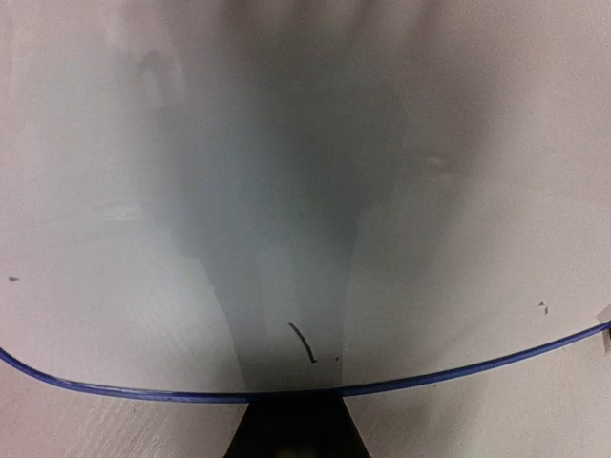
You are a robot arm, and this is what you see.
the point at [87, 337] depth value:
9.3cm
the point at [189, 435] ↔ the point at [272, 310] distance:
5.5cm
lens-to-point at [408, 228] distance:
9.3cm
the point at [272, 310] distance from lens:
9.2cm
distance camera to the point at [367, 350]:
9.5cm
